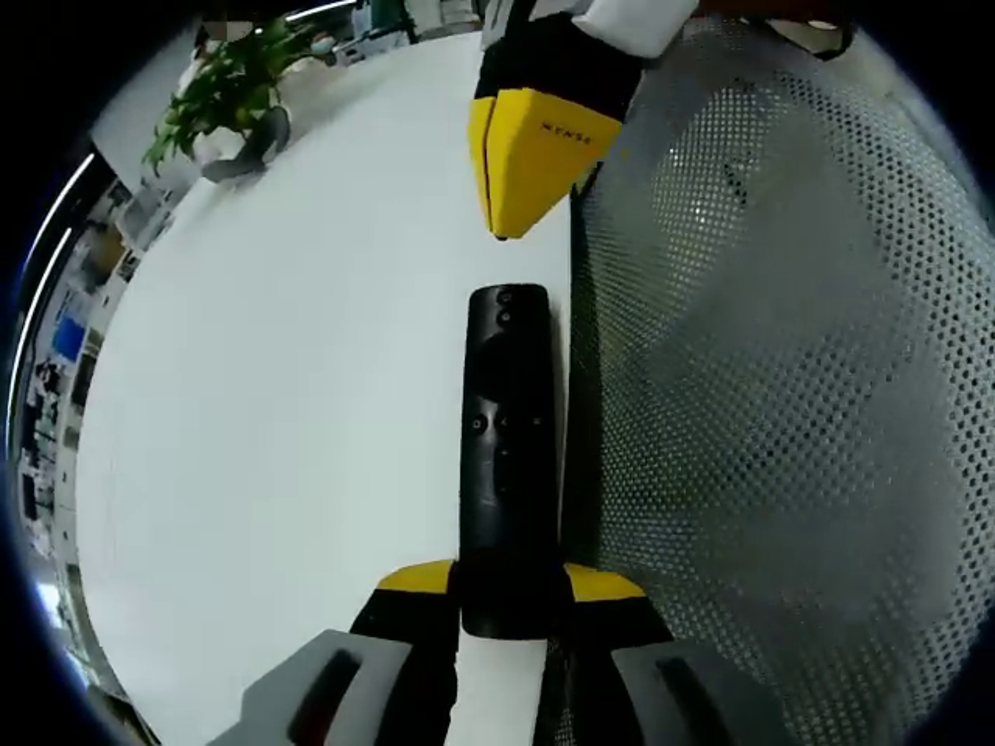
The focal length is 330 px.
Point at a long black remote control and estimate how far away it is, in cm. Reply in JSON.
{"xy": [513, 582], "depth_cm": 10.3}
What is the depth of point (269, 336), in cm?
17.8
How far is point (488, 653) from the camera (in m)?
0.11
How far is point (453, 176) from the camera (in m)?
0.21
